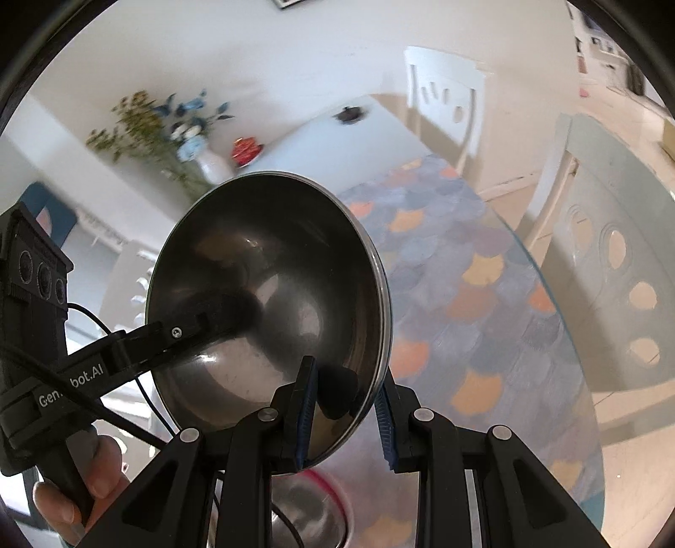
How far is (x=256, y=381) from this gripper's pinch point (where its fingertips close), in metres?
0.046

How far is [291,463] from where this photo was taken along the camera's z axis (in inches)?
2.48

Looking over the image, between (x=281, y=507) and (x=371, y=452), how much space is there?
0.151 m

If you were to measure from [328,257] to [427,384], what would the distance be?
0.204m

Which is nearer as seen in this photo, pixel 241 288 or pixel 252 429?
pixel 252 429

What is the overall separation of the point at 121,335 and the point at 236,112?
0.872 meters

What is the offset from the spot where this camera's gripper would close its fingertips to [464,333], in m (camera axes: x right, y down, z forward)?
(0.136, 0.001, 0.133)

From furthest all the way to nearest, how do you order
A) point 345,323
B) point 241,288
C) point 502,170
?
point 502,170, point 241,288, point 345,323

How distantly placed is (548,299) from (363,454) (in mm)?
273

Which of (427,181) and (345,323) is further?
(427,181)

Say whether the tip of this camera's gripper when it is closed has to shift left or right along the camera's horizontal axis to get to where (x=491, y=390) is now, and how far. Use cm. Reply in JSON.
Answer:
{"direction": "right", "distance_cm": 15.5}

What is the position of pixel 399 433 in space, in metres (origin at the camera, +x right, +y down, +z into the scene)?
(0.018, 0.041, 0.070)

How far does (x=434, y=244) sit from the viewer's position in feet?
1.069

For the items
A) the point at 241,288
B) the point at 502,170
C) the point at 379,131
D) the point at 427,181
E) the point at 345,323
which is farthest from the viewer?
the point at 379,131

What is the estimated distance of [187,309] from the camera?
0.397 feet

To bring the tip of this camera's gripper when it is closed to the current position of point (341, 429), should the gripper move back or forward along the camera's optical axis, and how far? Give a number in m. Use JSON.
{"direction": "back", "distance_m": 0.041}

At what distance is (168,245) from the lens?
0.364 feet

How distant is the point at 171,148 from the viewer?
629 millimetres

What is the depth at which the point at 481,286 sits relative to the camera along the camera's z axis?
0.896 feet

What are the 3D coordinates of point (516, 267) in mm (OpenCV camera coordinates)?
(213, -39, 260)

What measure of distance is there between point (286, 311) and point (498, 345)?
0.742ft

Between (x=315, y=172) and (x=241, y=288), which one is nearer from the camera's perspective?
(x=241, y=288)

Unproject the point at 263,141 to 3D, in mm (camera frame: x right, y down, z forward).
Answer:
(-266, -548, 751)

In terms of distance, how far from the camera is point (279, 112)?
2.225 ft

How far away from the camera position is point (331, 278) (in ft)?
0.398

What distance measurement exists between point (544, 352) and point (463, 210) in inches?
8.78

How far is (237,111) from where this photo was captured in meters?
0.631
